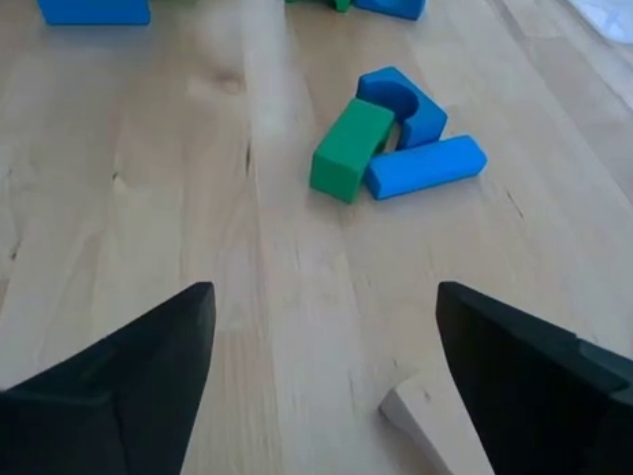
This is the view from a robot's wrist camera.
For my depth test, please say which of pixel (x=164, y=314) and pixel (x=272, y=394) is the farther object.
Answer: pixel (x=272, y=394)
For my depth test, please say which of pixel (x=120, y=214) and pixel (x=311, y=374) is the farther object.
Answer: pixel (x=120, y=214)
For my depth test, please say which of pixel (x=56, y=62) and pixel (x=60, y=252) is the farther object.
Answer: pixel (x=56, y=62)
What is the direct line distance between pixel (x=164, y=314) and pixel (x=60, y=252), in cm? Just the number.
Answer: 19.9
